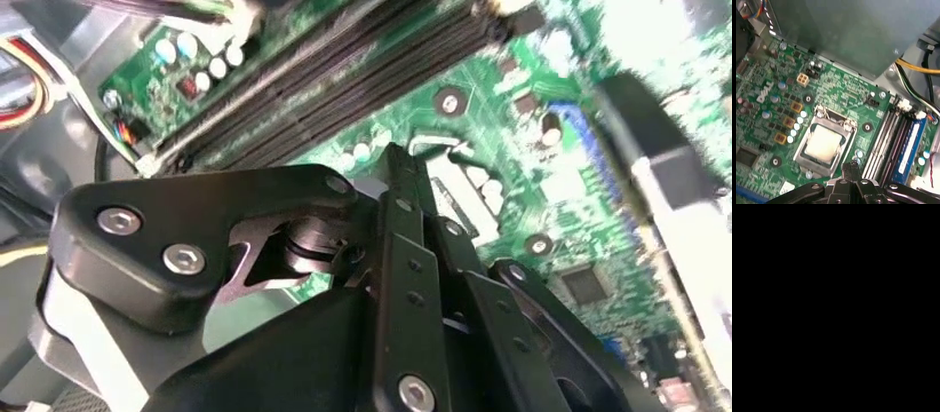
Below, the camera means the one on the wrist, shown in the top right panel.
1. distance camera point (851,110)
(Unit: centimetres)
20 centimetres.
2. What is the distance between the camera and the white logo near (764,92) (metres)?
0.19 metres.
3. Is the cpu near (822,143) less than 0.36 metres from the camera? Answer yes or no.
Yes.
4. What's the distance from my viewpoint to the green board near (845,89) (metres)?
0.20 metres.
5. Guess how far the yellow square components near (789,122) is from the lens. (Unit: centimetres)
18 centimetres.
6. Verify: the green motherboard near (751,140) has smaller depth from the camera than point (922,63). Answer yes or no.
Yes.
